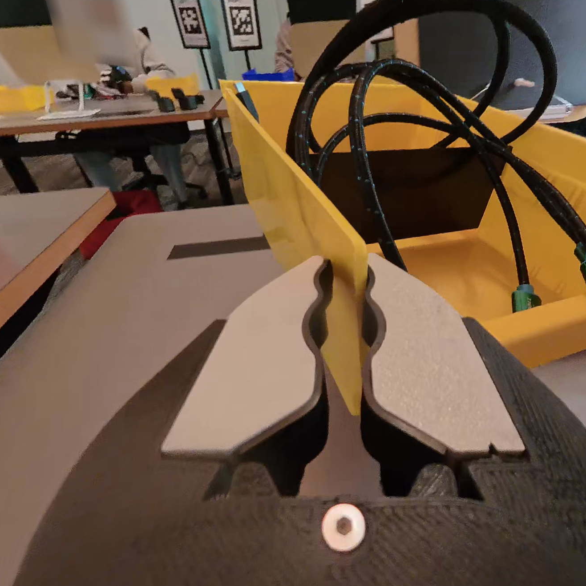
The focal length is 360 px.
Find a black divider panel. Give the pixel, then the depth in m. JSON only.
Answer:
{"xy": [400, 192], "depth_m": 0.266}

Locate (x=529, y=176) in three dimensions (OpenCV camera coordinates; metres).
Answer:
(0.149, -0.073, 0.200)

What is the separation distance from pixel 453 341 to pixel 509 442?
0.027 metres

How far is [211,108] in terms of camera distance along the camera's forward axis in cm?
165.2

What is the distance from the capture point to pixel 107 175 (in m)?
2.233

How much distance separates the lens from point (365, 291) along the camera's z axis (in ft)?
0.388

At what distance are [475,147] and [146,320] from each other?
41.0cm

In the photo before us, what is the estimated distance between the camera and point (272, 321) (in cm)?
9.5

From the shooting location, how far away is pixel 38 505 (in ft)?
1.001

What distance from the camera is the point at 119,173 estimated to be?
3377 millimetres

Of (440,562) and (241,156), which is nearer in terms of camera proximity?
(440,562)

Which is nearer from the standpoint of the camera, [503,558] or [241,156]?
[503,558]

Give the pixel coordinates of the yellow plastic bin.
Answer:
(288, 197)

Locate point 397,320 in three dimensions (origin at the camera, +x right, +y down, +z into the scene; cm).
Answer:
(2.8, 0.7, 9.1)

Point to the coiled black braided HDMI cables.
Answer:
[422, 72]

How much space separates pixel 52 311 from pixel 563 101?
80.3 centimetres

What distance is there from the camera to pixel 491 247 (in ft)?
0.938

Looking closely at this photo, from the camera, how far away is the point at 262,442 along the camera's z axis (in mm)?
67

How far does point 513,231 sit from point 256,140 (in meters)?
0.181
